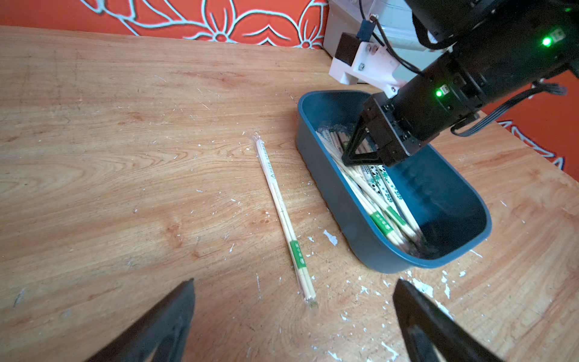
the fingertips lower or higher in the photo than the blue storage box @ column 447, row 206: lower
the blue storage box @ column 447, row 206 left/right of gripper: right
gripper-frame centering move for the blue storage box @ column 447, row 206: 20.4 centimetres right and 6.5 centimetres down
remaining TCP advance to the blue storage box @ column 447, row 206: 15.7 centimetres
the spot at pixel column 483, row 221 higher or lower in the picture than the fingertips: higher
